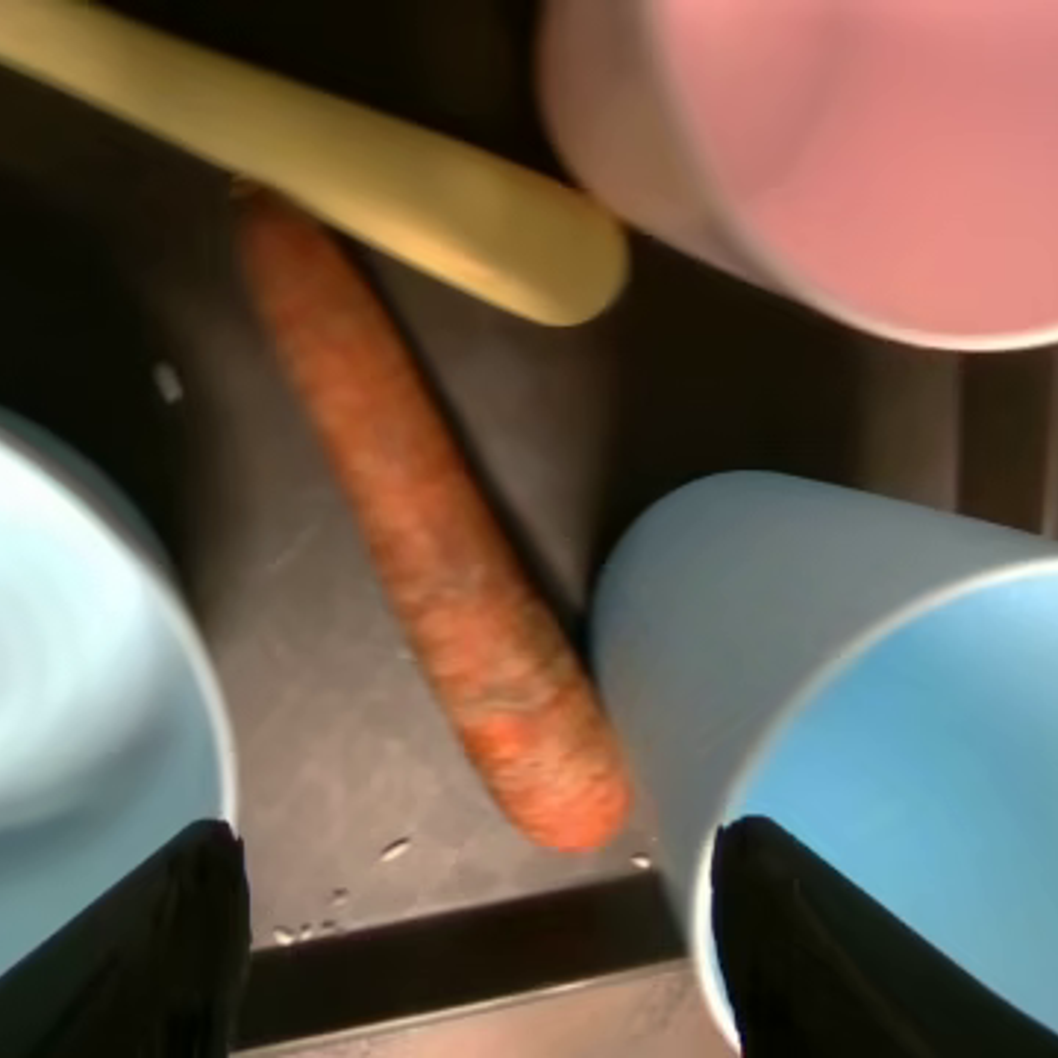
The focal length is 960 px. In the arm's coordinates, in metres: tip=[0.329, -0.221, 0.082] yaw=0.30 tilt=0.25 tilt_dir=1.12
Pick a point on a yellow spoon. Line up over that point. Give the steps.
Yellow spoon: at (474, 218)
Going straight down, the gripper lands at: (395, 621)
Offset right in the picture: about 0.014 m
Offset up in the picture: about 0.065 m
Picture right, in the arm's axes = (cos(yaw), sin(yaw)) = (cos(0.30), sin(0.30)) = (0.955, 0.296)
Picture up, in the arm's axes = (-sin(yaw), cos(yaw)) = (-0.296, 0.955)
Move = offset right * picture right + offset up * picture up = 0.014 * (0.955, 0.296) + 0.065 * (-0.296, 0.955) = (-0.006, 0.066) m
Target = tip + move = (0.329, -0.221) + (-0.006, 0.066) = (0.323, -0.155) m
Distance to move = sqrt((-0.006)^2 + 0.066^2) = 0.066 m
Lined up before the move (within 0.02 m)? 0.066 >= 0.02, so no
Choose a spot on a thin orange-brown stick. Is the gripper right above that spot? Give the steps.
Thin orange-brown stick: at (495, 650)
Going straight down, the gripper lands at: (395, 621)
Offset right in the picture: about 0.016 m
Offset up in the picture: about -0.005 m
Picture right, in the arm's axes = (cos(yaw), sin(yaw)) = (cos(0.30), sin(0.30)) = (0.955, 0.296)
Picture up, in the arm's axes = (-sin(yaw), cos(yaw)) = (-0.296, 0.955)
Move = offset right * picture right + offset up * picture up = 0.016 * (0.955, 0.296) + (-0.005) * (-0.296, 0.955) = (0.017, 0.000) m
Target = tip + move = (0.329, -0.221) + (0.017, 0.000) = (0.346, -0.221) m
Distance to move = sqrt(0.017^2 + 0.000^2) = 0.017 m
Lined up (within 0.02 m)? 0.017 < 0.02, so yes
